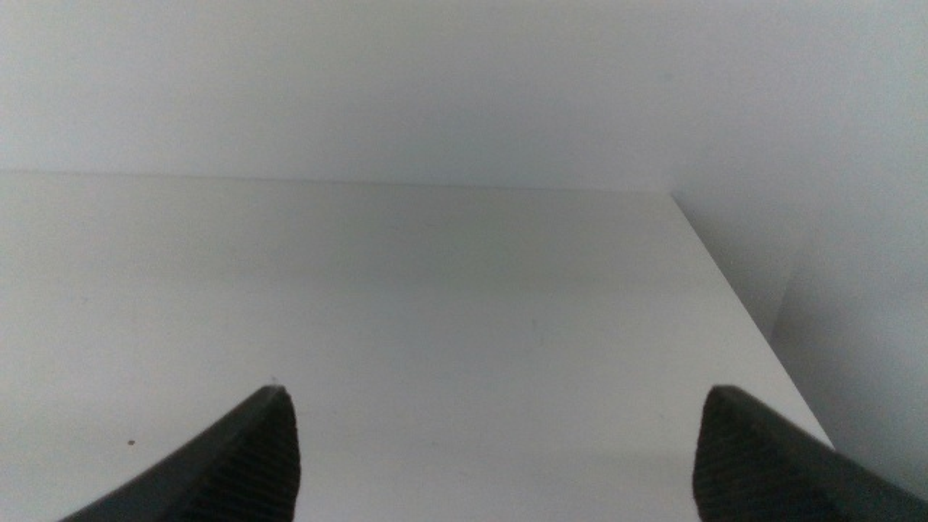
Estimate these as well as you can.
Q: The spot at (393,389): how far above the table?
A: 0 mm
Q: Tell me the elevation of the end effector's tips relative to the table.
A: 160 mm
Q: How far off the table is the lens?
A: 245 mm
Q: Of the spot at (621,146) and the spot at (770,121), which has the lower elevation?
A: the spot at (621,146)
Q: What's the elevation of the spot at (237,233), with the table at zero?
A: 0 mm
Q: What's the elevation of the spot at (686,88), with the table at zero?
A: 106 mm
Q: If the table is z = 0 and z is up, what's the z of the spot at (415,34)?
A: 144 mm
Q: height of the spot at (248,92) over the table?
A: 88 mm
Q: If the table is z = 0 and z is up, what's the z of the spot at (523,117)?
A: 74 mm
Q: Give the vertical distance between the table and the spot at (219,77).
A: 100 mm
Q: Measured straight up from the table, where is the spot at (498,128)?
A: 62 mm
